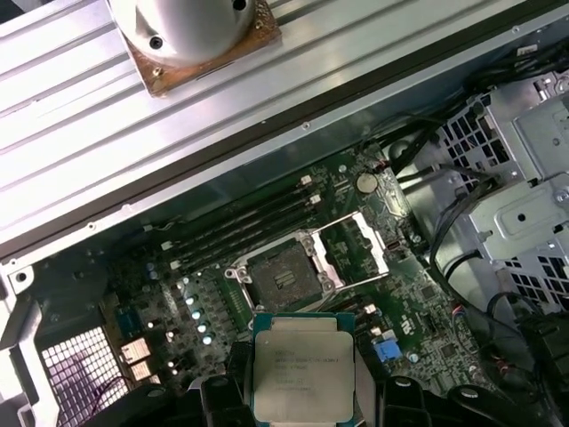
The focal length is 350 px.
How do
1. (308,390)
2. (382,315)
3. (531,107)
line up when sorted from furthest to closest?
(382,315)
(531,107)
(308,390)

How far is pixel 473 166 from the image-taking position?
1.081 ft

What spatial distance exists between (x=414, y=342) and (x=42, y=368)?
30.5 centimetres

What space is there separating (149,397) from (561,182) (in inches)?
12.27

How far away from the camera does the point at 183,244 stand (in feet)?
1.140

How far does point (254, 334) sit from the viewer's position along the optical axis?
0.499 feet

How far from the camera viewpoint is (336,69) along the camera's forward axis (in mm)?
379

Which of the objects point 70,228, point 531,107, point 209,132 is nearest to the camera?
point 70,228

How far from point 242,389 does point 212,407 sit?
0.026 m

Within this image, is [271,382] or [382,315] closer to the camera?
[271,382]

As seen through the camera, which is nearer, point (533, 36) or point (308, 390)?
point (308, 390)

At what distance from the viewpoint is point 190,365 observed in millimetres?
340

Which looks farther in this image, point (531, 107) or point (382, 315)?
point (382, 315)

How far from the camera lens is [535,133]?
0.270 m

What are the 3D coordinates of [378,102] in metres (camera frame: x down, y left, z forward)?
(-0.068, -0.057, 0.211)

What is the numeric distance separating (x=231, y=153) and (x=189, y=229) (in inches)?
6.46

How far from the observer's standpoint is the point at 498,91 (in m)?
0.276

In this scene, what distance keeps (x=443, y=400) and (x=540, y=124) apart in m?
0.254

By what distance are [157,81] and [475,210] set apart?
0.331 m

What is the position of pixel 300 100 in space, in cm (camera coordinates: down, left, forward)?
(-12.5, -1.9, 37.5)

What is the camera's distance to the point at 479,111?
285 millimetres

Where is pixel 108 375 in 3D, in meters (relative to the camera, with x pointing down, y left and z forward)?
(0.131, 0.144, 0.289)

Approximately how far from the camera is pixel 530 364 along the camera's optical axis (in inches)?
12.88
